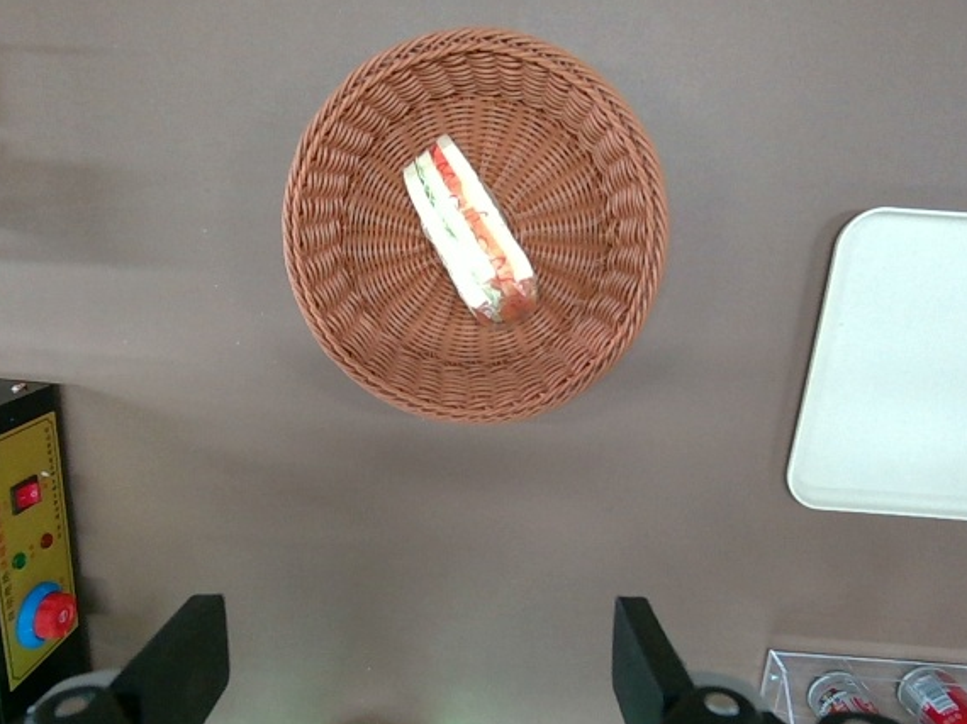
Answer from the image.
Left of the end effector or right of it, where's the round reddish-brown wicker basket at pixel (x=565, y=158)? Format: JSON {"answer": "right"}
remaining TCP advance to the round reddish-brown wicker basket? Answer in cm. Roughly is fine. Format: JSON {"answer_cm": 39}
